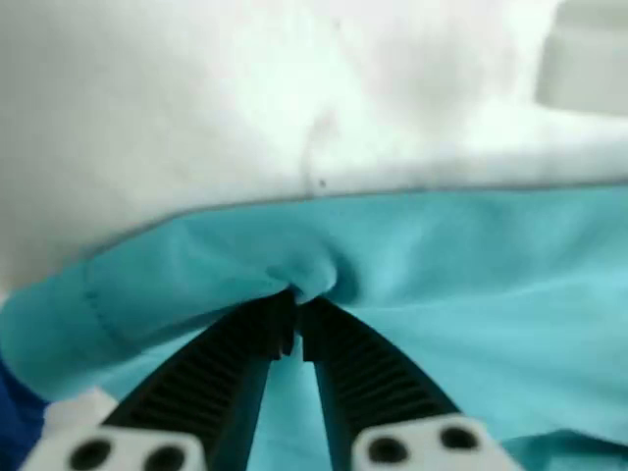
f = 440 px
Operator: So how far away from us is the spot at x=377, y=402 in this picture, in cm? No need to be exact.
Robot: ~9cm
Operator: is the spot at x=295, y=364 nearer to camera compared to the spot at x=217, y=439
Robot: No
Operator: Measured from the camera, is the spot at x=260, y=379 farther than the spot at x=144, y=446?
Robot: Yes
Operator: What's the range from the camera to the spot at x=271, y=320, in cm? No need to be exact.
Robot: ~11cm
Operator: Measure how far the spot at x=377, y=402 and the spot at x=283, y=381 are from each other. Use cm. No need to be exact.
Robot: ~6cm
